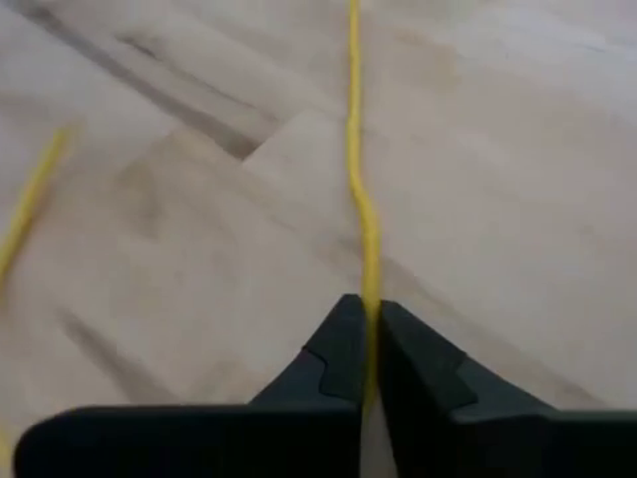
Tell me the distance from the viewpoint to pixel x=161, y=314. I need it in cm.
The camera is separated from pixel x=161, y=314 by 11.4 cm.
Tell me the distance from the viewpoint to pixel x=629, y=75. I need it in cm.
The camera is separated from pixel x=629, y=75 by 14.3 cm.
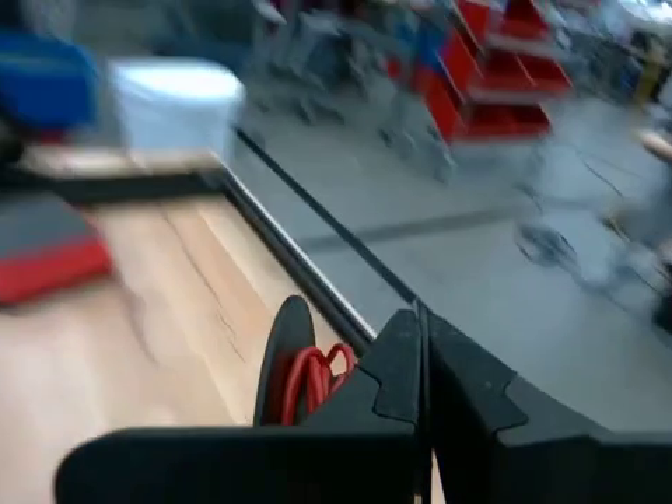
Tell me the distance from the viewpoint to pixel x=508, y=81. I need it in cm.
The camera is separated from pixel x=508, y=81 by 288.3 cm.
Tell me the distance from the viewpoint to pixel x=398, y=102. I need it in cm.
The camera is separated from pixel x=398, y=102 by 338.3 cm.
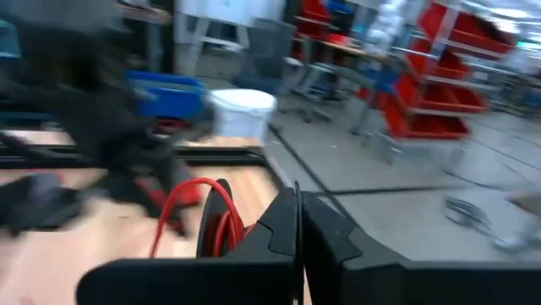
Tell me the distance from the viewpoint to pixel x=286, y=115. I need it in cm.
The camera is separated from pixel x=286, y=115 by 368.4 cm.
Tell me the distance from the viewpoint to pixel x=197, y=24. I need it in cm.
The camera is separated from pixel x=197, y=24 by 412.6 cm.
